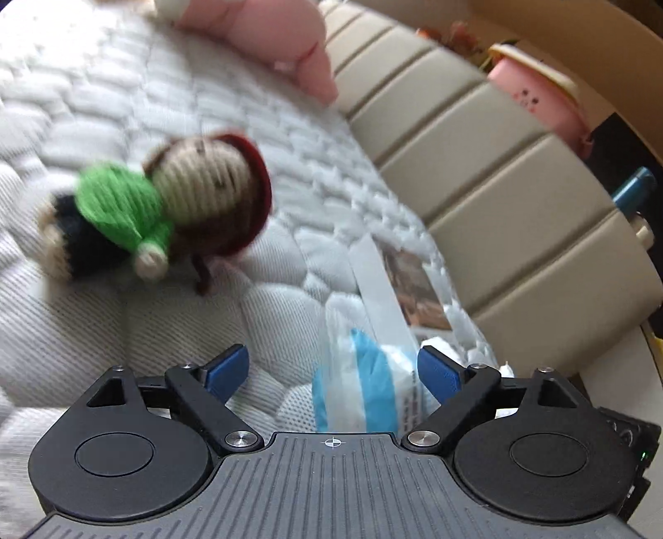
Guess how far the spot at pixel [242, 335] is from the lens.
Depth: 16.6 cm.

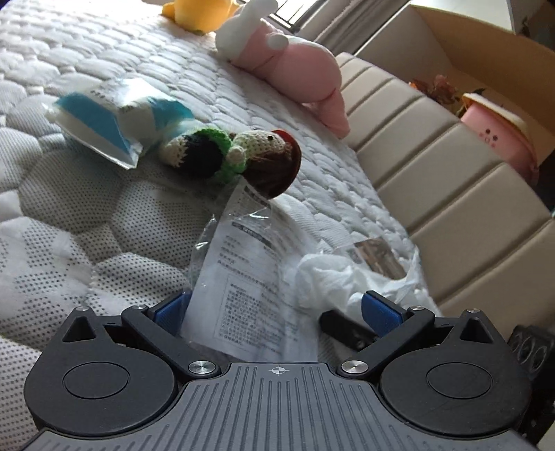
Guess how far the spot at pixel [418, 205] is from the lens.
Depth: 58.2 cm.

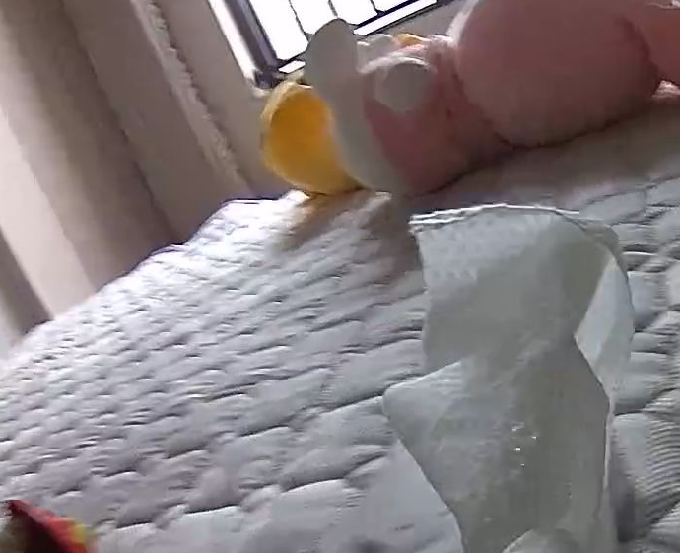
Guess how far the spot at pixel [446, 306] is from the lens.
Depth: 13.5 cm.

